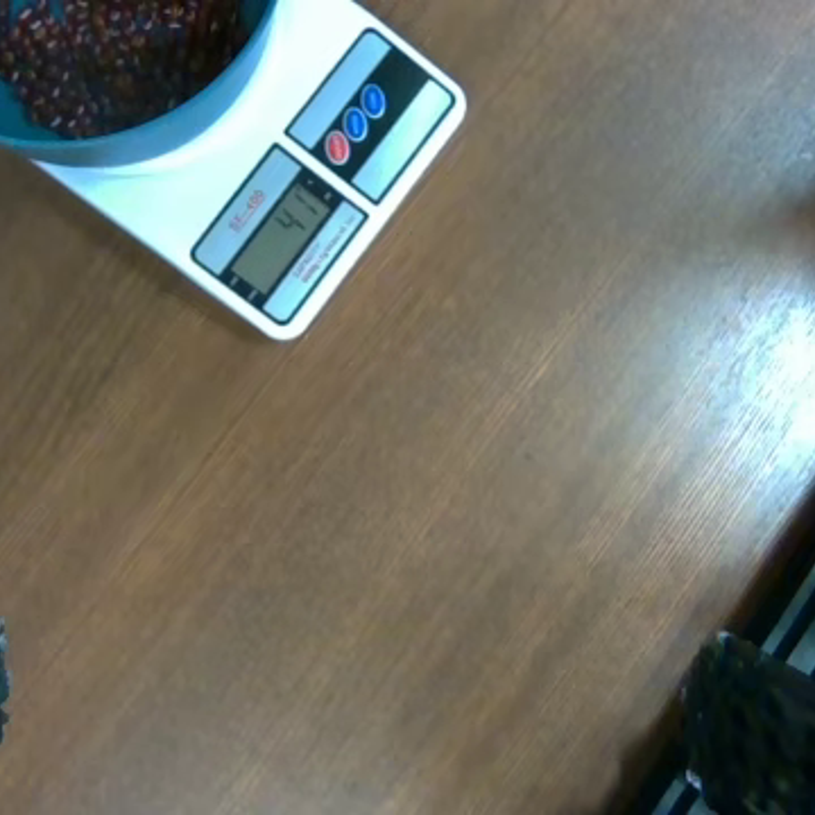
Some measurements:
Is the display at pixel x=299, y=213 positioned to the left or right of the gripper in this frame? That's left.
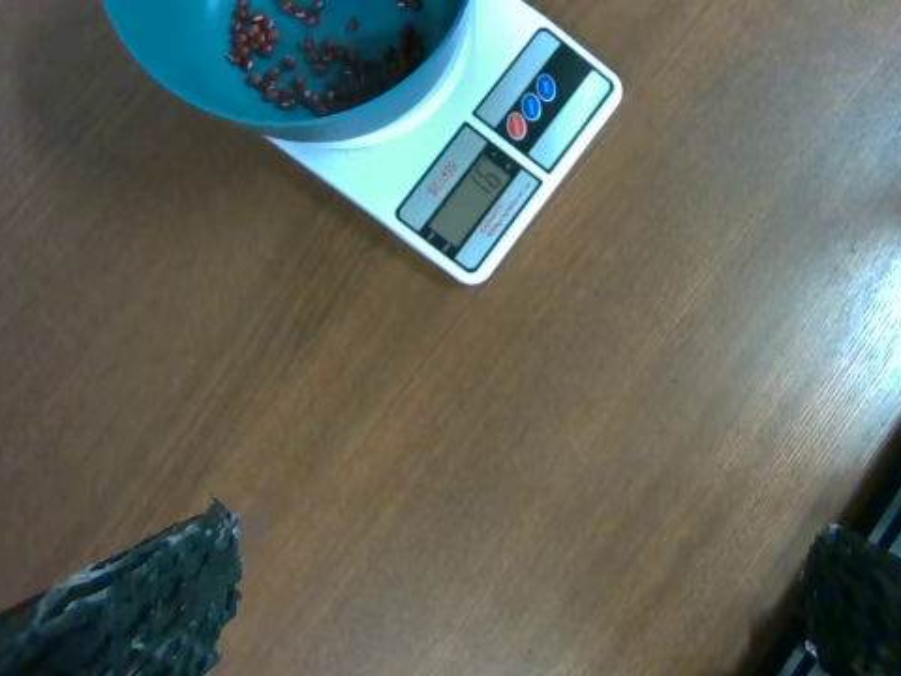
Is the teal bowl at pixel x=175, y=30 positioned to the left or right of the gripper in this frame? That's left.
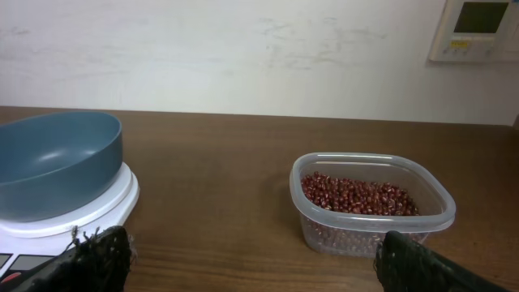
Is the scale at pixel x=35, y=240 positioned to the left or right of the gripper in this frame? That's left.
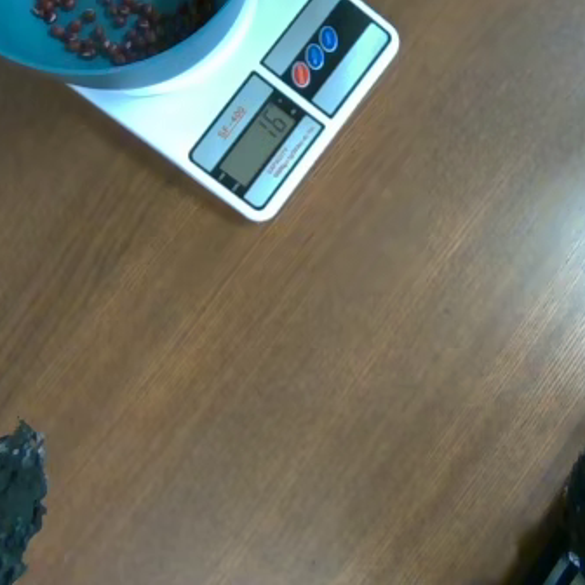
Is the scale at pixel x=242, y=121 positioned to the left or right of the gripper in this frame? That's left.
